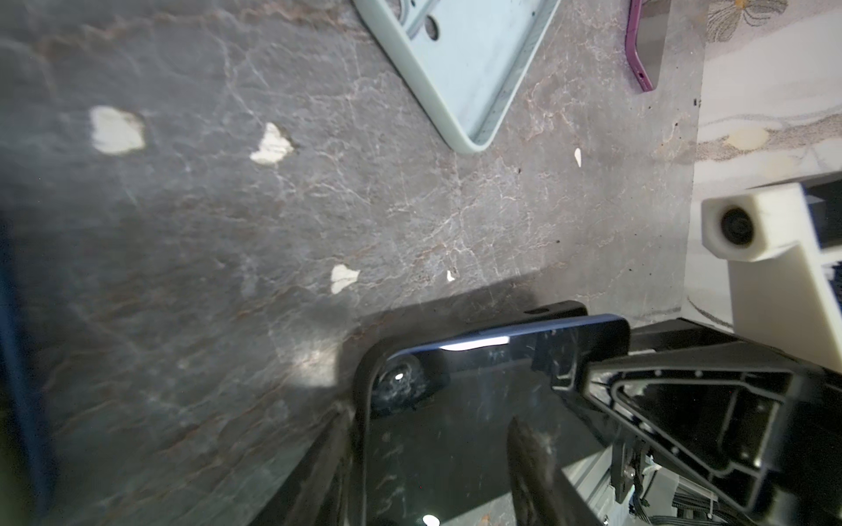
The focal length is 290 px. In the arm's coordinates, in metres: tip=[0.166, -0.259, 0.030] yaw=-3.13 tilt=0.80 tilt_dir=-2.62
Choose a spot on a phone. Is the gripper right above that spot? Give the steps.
Phone: at (644, 55)
Where the gripper would land: (411, 416)
Offset right in the image ≈ 0.255 m
Offset up in the image ≈ 0.195 m
Image right, in the arm's axes = (cos(yaw), sin(yaw)) = (cos(-3.13), sin(-3.13)) = (-1.000, -0.012)
Image up, in the arm's axes = (-sin(yaw), cos(yaw)) = (0.012, -1.000)
Move = offset right × image right + offset up × image up = 0.255 × (-1.000, -0.012) + 0.195 × (0.012, -1.000) = (-0.253, -0.198) m
Goal = tip + move = (0.166, -0.259) + (-0.253, -0.198) = (-0.087, -0.457) m
Length of the move = √((-0.253)² + (-0.198)²) = 0.321 m
Lined up (within 0.02 m)? 0.321 ≥ 0.02, so no
